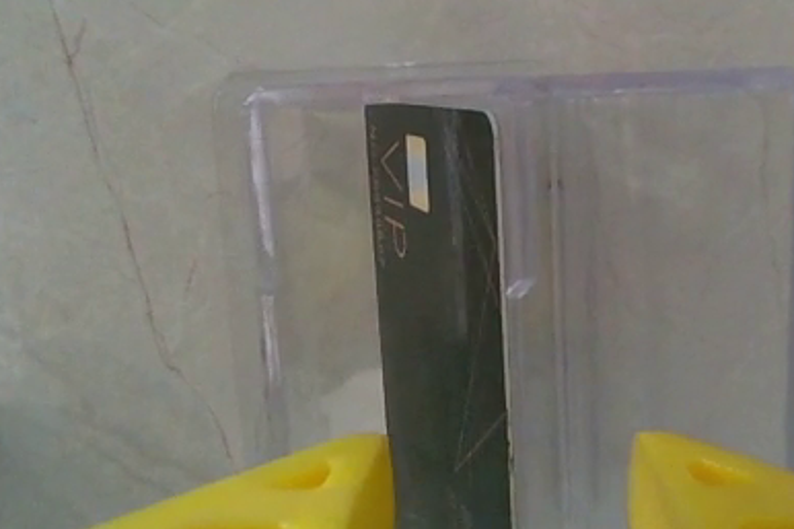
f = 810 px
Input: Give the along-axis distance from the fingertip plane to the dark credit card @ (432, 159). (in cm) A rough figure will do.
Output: 2 cm
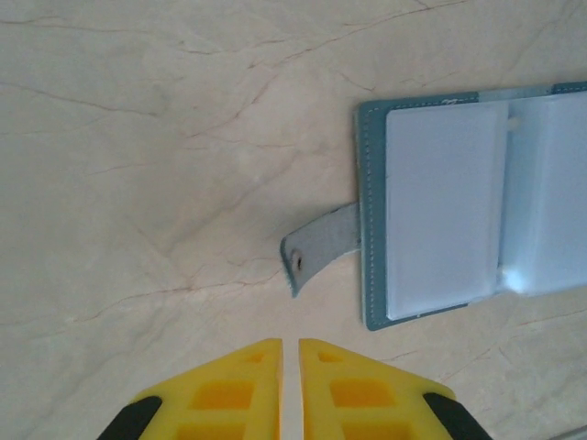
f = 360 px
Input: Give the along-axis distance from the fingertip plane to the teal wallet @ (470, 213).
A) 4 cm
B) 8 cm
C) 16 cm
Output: B
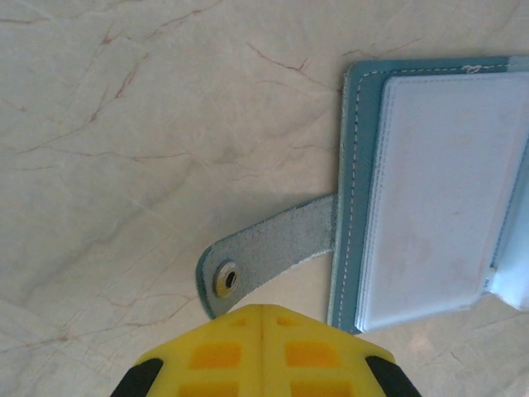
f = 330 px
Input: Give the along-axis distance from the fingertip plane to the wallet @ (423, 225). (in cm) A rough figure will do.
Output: 3 cm
